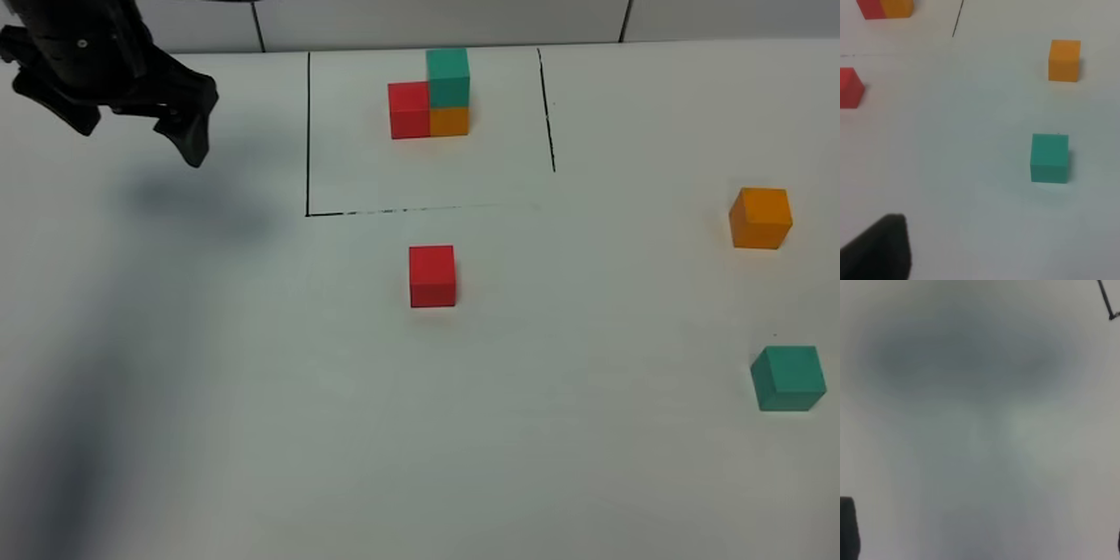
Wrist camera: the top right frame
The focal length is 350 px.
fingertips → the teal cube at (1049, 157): 269 millimeters
